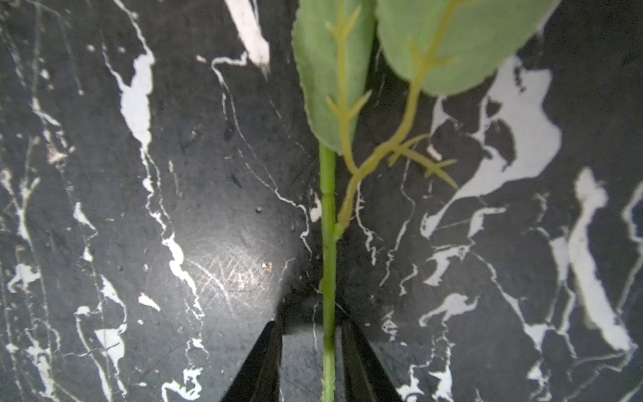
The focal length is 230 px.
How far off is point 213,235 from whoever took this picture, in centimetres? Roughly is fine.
9 cm

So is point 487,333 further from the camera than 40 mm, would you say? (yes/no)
Yes

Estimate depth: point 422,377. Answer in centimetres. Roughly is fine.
10 cm

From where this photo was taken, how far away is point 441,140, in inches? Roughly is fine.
3 in

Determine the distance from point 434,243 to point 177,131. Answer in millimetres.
100 mm

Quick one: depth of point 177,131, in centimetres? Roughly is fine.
8 cm

